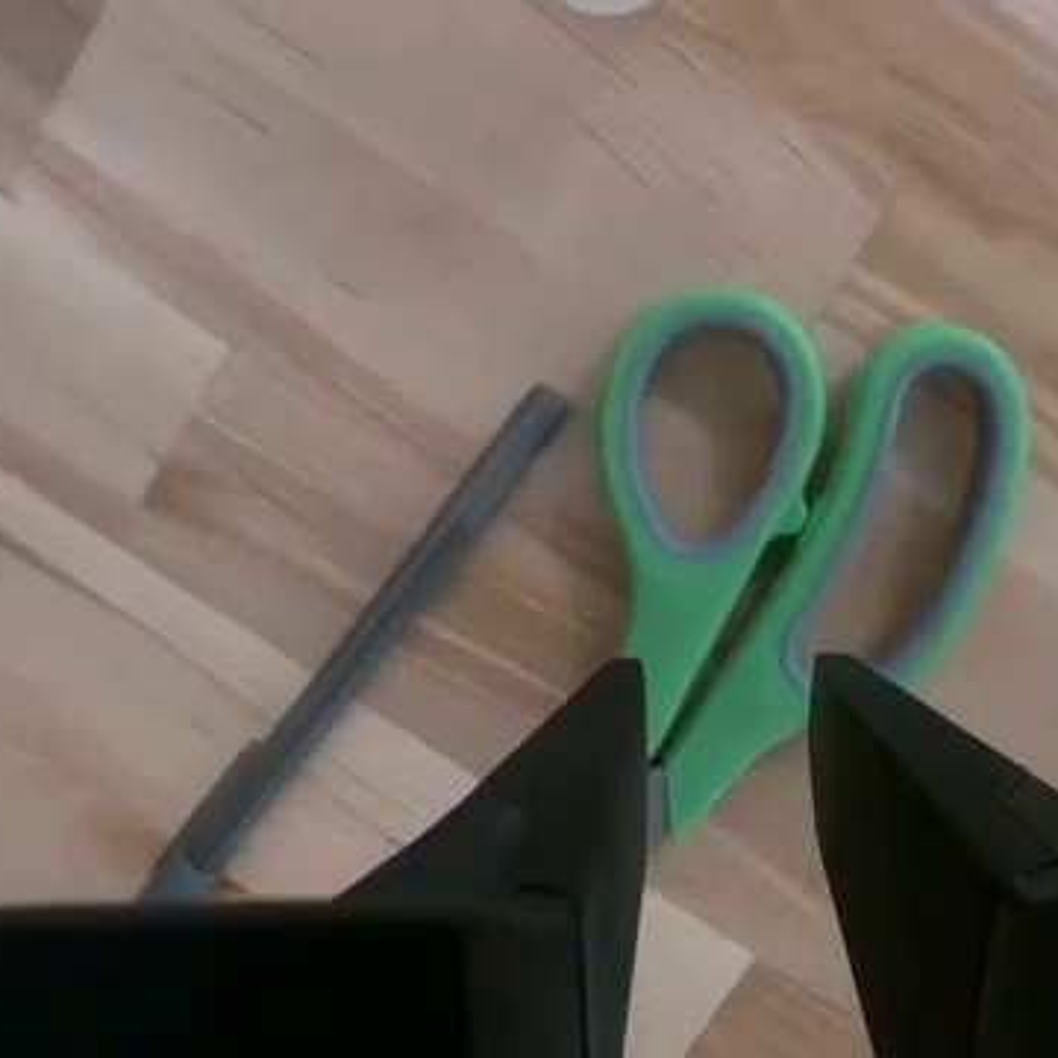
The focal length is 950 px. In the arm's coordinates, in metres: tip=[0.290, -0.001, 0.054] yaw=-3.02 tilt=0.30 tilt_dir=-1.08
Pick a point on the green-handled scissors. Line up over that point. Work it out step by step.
Green-handled scissors: pixel (715, 733)
Where the gripper would land: (727, 612)
Offset right in the image ≈ -0.002 m
Offset up in the image ≈ -0.023 m
Image right, in the arm's axes = (cos(yaw), sin(yaw)) = (cos(-3.02), sin(-3.02)) = (-0.993, -0.121)
Image up, in the arm's axes = (-sin(yaw), cos(yaw)) = (0.121, -0.993)
Move = offset right * image right + offset up * image up = -0.002 * (-0.993, -0.121) + (-0.023) * (0.121, -0.993) = (-0.001, 0.023) m
Target = tip + move = (0.290, -0.001) + (-0.001, 0.023) = (0.289, 0.022) m
Length of the move = sqrt((-0.001)^2 + 0.023^2) = 0.023 m
Lined up to begin with (within 0.02 m)? 0.023 >= 0.02, so no
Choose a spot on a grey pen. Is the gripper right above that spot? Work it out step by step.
Grey pen: pixel (257, 774)
Where the gripper would land: (727, 612)
Offset right in the image ≈ -0.089 m
Offset up in the image ≈ -0.033 m
Image right, in the arm's axes = (cos(yaw), sin(yaw)) = (cos(-3.02), sin(-3.02)) = (-0.993, -0.121)
Image up, in the arm's axes = (-sin(yaw), cos(yaw)) = (0.121, -0.993)
Move = offset right * image right + offset up * image up = -0.089 * (-0.993, -0.121) + (-0.033) * (0.121, -0.993) = (0.084, 0.044) m
Target = tip + move = (0.290, -0.001) + (0.084, 0.044) = (0.374, 0.043) m
Length of the move = sqrt(0.084^2 + 0.044^2) = 0.095 m
Lined up (within 0.02 m)? 0.095 >= 0.02, so no
